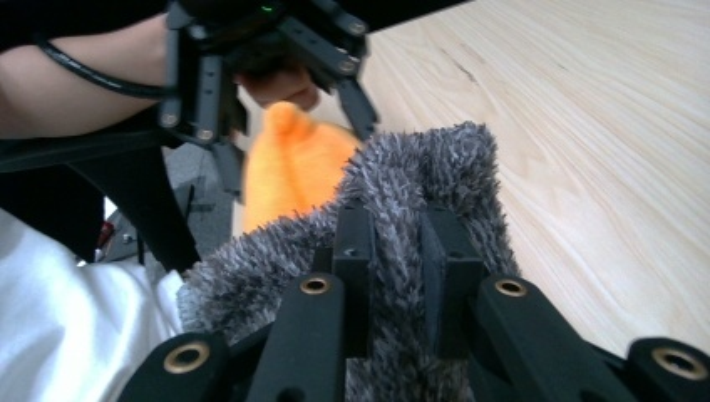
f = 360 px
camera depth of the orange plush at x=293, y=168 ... 5.9 inches
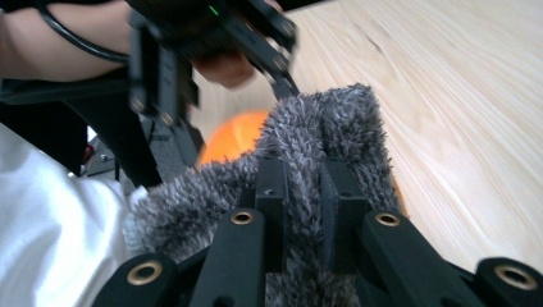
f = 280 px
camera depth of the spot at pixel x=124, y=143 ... 19.4 inches
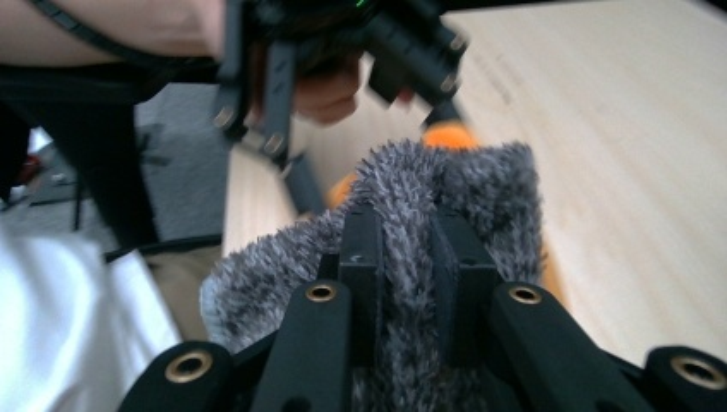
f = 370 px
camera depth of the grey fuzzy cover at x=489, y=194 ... 3.5 inches
